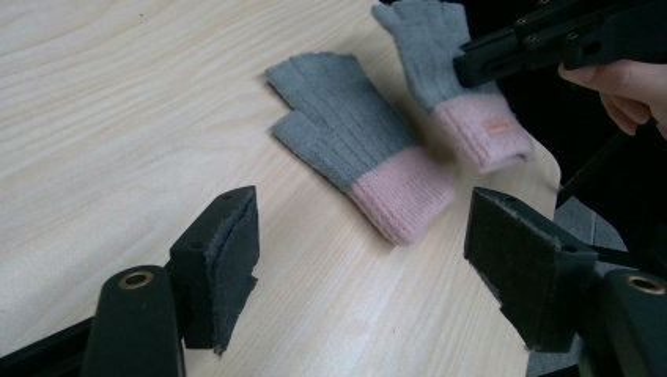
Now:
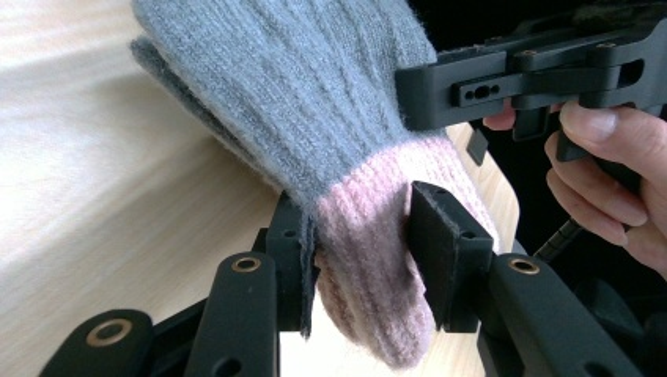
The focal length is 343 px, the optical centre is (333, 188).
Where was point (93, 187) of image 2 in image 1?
[216, 187]
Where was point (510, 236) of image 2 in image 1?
[552, 194]
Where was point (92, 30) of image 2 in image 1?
[196, 93]
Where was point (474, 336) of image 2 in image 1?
hidden
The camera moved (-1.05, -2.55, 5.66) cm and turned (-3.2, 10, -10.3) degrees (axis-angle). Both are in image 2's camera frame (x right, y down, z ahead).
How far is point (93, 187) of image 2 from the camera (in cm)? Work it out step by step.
Same point in image 1: (216, 187)
Lens distortion: small
With the camera's turn undone = (216, 187) rotated by (3.2, -10, 10.3) degrees = (148, 139)
Parallax in x = 148 − 93 = 55 px
Pixels from centre = 148 − 333 = -185 px
Depth = (focal length × move right − pixels from centre × move ahead) / parallax = (343 × (-1.05) − (-185) × 5.66) / 55 = (-360.15 − (-1047.1)) / 55 = 686.95 / 55 = 12.5 cm
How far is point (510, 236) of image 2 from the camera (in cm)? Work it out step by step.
Same point in image 1: (552, 194)
Lens distortion: small
With the camera's turn undone = (552, 194) rotated by (3.2, -10, 10.3) degrees = (473, 206)
Parallax in x = 473 − 510 = -37 px
Pixels from centre = 473 − 333 = 140 px
Depth = (focal length × move right − pixels from centre × move ahead) / parallax = (343 × (-1.05) − 140 × 5.66) / (-37) = (-360.15 − 792.4) / (-37) = -1152.55 / (-37) = 31.1 cm
